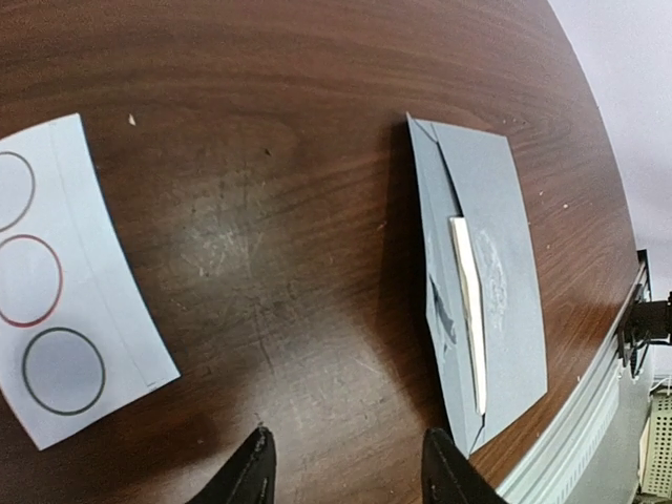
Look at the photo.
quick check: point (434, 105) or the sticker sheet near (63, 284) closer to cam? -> The sticker sheet near (63, 284).
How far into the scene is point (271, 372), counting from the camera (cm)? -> About 14.1 cm.
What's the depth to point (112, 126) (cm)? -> About 11.5 cm.
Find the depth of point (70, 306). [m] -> About 0.101 m.
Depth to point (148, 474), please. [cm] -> About 10.7 cm.
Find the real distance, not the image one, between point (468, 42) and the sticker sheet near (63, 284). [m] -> About 0.342 m.
